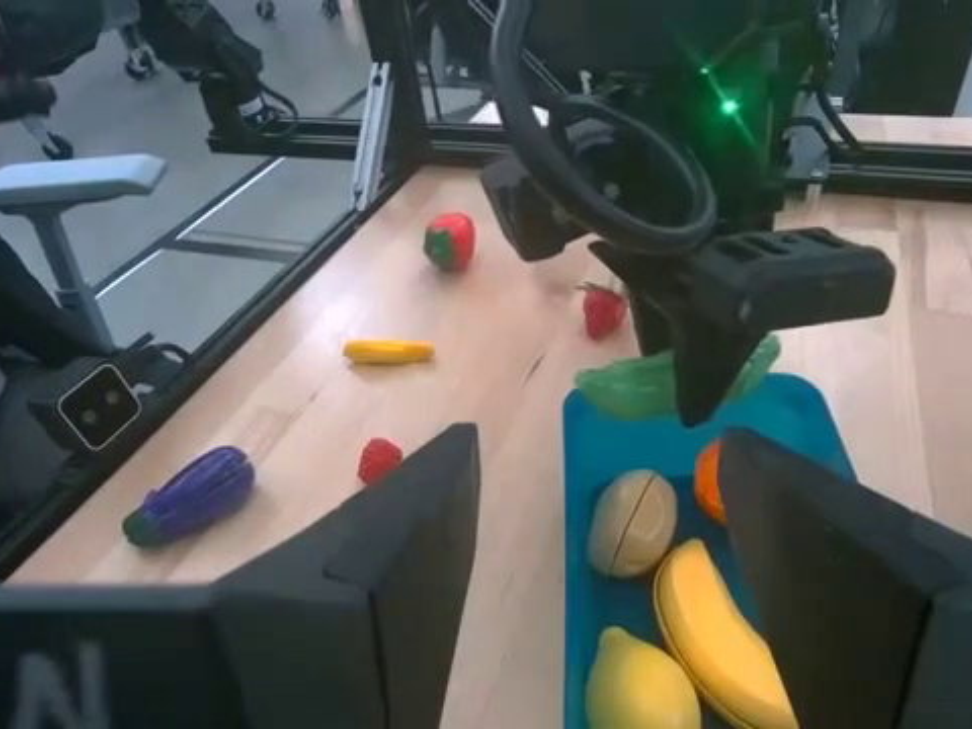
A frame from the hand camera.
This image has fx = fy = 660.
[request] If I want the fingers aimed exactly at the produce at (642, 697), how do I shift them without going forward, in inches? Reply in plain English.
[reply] To line the gripper up with the produce at (642, 697), it should move 1 in to the right and 6 in down.
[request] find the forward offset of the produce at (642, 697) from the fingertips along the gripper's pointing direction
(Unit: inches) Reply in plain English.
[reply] Only counting the approach direction, the produce at (642, 697) is forward of the fingertip plane by 4 in.
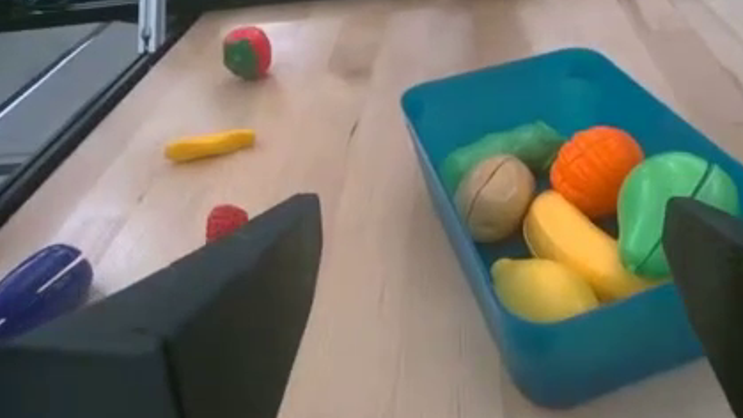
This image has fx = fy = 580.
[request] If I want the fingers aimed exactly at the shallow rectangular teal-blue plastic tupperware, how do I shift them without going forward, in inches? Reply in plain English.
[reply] To line the gripper up with the shallow rectangular teal-blue plastic tupperware, it should move 2 in to the right and 4 in down.
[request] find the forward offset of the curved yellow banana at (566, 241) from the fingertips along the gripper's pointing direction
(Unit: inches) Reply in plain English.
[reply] Only counting the approach direction, the curved yellow banana at (566, 241) is forward of the fingertip plane by 6 in.
